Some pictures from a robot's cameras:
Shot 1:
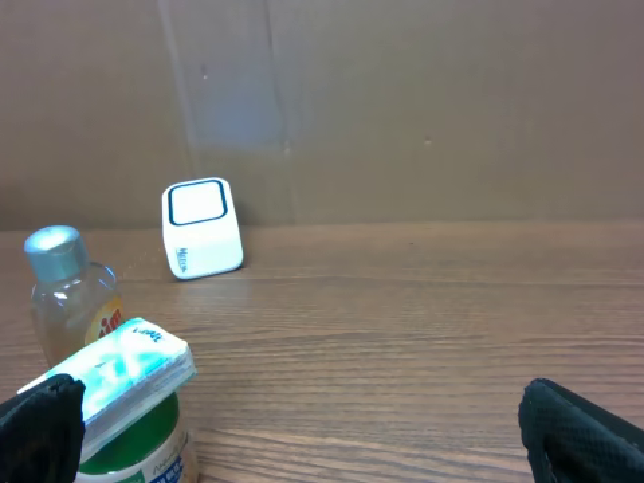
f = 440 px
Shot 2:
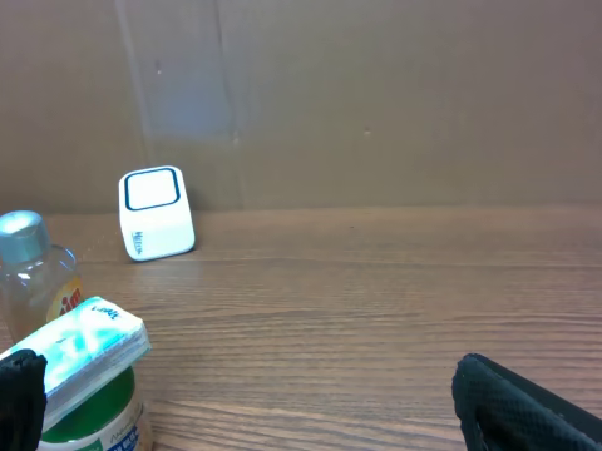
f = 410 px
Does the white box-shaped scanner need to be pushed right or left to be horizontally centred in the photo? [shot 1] right
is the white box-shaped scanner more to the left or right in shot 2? left
